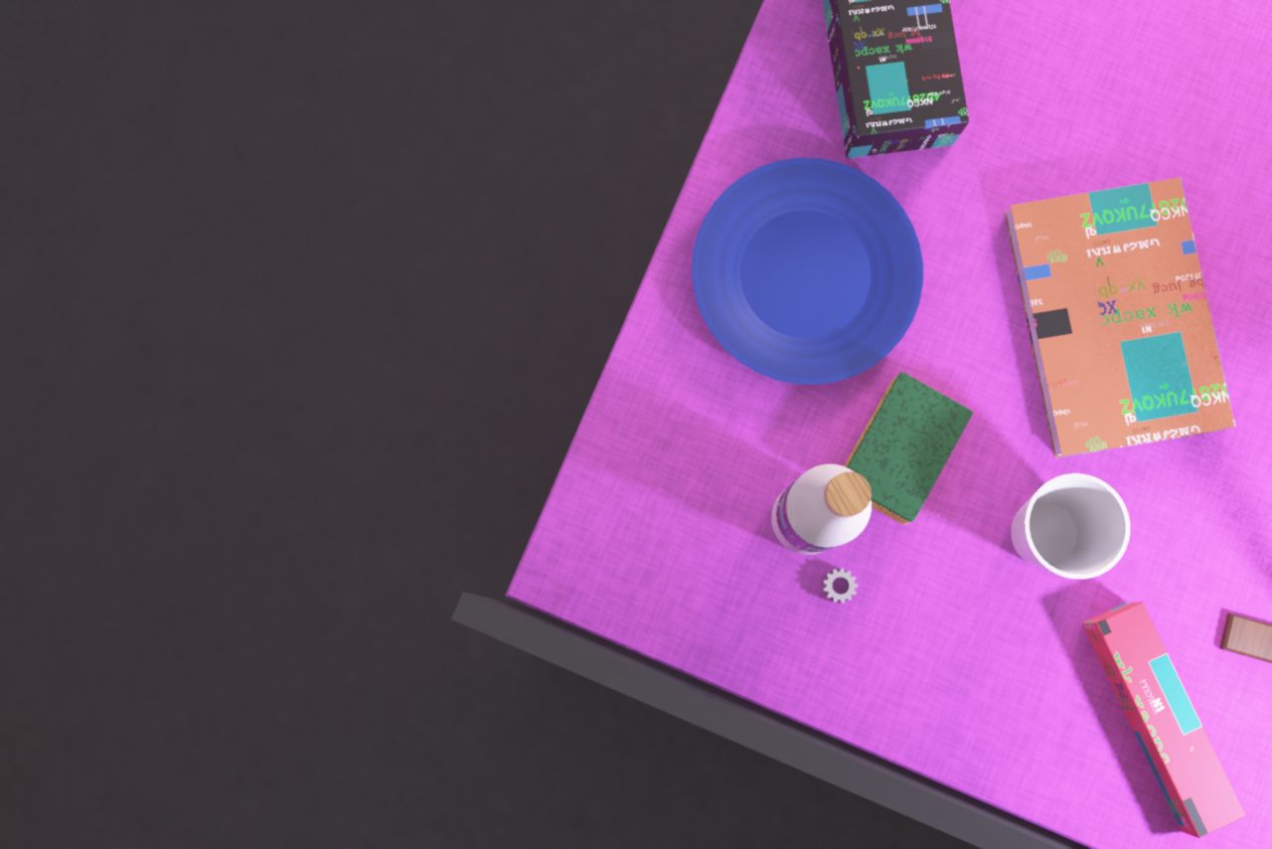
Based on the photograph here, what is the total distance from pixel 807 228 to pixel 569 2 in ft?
3.683

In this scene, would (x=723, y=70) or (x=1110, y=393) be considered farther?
(x=723, y=70)

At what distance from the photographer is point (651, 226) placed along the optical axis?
7.394 feet

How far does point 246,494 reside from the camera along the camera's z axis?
86.46 inches

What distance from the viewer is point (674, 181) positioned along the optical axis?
2.263m

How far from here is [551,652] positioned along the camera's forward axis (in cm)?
103.5

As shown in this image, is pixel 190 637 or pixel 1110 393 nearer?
pixel 1110 393

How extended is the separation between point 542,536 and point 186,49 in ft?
4.378

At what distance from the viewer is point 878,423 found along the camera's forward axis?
49.09 inches

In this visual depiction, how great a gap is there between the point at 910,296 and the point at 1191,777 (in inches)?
17.33

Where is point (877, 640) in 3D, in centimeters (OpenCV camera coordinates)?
(19.7, 17.6, 126.2)

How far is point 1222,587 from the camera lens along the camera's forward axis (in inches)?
50.03

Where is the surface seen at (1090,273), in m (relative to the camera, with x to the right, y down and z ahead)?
(0.377, -0.125, 1.282)

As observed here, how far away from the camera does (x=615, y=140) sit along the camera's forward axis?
2.270m

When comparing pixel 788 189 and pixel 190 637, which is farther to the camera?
pixel 190 637

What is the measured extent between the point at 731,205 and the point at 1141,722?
0.531m

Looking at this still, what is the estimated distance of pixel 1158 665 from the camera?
122.2cm

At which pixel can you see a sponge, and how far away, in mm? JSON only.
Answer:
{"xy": [907, 445], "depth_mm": 1245}

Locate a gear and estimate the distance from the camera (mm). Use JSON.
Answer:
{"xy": [849, 586], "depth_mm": 1255}
